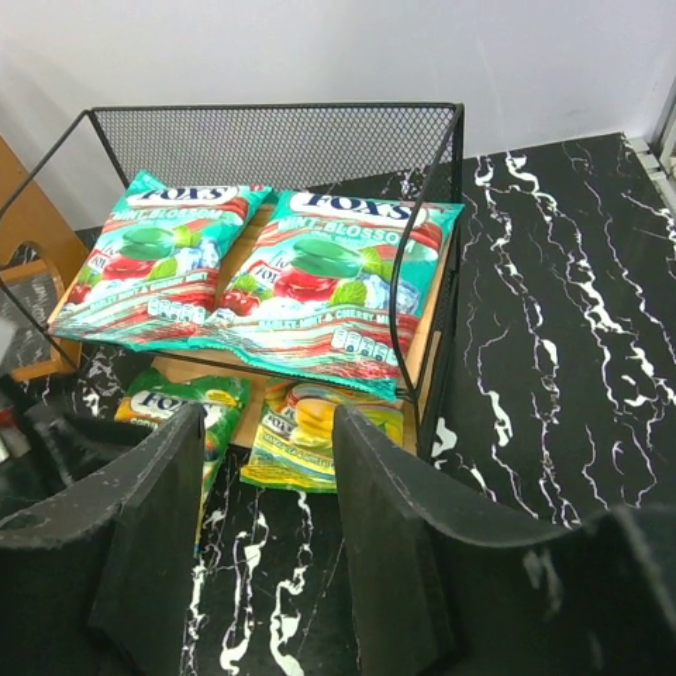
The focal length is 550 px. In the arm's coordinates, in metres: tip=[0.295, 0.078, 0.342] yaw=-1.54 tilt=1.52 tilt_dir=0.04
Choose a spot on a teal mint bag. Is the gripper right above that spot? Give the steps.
Teal mint bag: at (142, 292)
Going straight down, the gripper lands at: (384, 632)
Gap right in the image ≈ -0.119 m
Gap up in the image ≈ 0.180 m
Image right, in the arm's axes = (cos(yaw), sin(yaw)) = (cos(-1.54), sin(-1.54)) = (0.031, -1.000)
Image up, in the arm's axes = (-sin(yaw), cos(yaw)) = (1.000, 0.031)
Move = gap right · image right + gap up · image up = -0.119 · (0.031, -1.000) + 0.180 · (1.000, 0.031) = (0.176, 0.125) m
New position = tip + move = (0.295, 0.078) + (0.176, 0.125) = (0.471, 0.203) m
Length of the move = √(0.176² + 0.125²) = 0.216 m
Lined up (within 0.02 m)? 0.216 ≥ 0.02, so no
